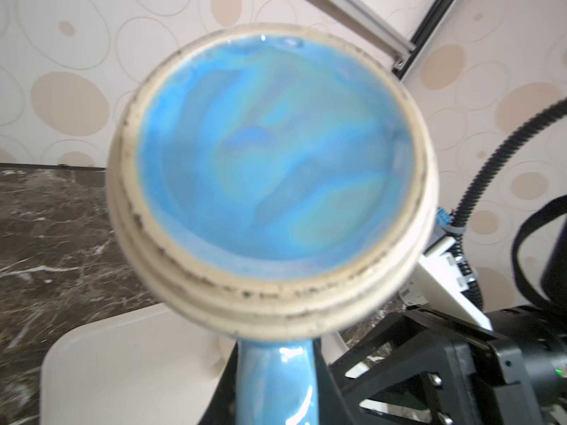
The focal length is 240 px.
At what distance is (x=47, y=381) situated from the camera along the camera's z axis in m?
0.228

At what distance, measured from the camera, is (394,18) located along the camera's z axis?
0.612 meters

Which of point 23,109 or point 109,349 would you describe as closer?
point 109,349

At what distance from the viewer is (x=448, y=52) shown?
649 mm

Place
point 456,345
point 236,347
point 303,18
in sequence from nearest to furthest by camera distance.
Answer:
1. point 236,347
2. point 456,345
3. point 303,18

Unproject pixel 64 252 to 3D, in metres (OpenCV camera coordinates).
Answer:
(-0.312, 0.053, 0.324)

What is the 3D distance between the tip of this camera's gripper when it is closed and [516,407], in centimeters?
14.2

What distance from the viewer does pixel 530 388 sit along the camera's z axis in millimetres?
132

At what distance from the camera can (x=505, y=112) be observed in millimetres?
569

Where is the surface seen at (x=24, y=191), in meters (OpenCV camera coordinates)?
(-0.409, -0.030, 0.357)

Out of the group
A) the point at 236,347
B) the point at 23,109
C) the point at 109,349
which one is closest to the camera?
the point at 236,347

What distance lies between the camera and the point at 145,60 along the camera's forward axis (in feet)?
1.364

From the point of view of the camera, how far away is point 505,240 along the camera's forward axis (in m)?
0.592

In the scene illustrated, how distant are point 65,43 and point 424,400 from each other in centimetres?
60.1

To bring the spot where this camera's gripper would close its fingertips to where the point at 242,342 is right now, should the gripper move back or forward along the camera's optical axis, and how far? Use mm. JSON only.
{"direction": "back", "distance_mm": 35}

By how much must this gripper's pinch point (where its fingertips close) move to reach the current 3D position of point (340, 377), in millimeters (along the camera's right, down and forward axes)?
(49, 70, 95)

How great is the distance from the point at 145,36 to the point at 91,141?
0.212m

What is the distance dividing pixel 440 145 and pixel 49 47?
846 mm

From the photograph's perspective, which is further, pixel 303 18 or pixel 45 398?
pixel 303 18

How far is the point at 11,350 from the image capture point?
0.238 metres

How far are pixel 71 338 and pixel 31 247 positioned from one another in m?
0.146

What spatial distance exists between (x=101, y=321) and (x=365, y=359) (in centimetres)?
30.1

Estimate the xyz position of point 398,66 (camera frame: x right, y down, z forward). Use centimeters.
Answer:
(33.2, -39.7, 70.9)

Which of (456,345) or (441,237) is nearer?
(456,345)

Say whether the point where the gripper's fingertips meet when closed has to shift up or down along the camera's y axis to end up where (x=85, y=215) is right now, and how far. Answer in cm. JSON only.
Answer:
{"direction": "up", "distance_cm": 4.6}

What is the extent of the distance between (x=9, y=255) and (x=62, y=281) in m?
0.072

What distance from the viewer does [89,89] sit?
39.8 cm
